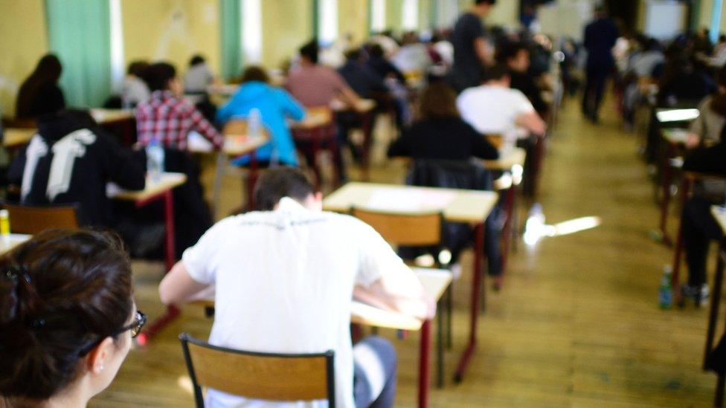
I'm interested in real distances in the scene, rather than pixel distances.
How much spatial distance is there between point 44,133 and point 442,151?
6.56ft

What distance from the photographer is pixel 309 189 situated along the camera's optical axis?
232 centimetres

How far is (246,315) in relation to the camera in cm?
195

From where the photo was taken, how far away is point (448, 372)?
3449mm

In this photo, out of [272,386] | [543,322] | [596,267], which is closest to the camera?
[272,386]

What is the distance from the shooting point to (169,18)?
8422 mm

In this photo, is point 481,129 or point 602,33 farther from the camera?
point 602,33

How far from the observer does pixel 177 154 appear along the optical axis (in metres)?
4.64

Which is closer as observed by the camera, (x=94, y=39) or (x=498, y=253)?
(x=498, y=253)

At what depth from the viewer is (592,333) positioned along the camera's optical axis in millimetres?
3865

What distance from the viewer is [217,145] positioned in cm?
495

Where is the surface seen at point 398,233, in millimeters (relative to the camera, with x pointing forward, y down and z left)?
(3100, 123, -146)

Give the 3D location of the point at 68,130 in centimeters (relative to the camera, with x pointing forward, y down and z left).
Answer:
(338, -33, 133)

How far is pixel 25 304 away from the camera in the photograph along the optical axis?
104 cm

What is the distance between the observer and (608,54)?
11.1m

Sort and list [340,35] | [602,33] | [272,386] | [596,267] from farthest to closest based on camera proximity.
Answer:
1. [340,35]
2. [602,33]
3. [596,267]
4. [272,386]

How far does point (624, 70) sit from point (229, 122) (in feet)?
24.7

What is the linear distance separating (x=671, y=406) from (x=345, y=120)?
5105mm

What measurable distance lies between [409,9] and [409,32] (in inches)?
356

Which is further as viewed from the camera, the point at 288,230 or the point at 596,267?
the point at 596,267

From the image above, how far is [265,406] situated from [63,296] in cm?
101

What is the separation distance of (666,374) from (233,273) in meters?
2.32

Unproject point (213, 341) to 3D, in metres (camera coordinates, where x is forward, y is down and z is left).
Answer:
(2.03, 0.37, 0.41)
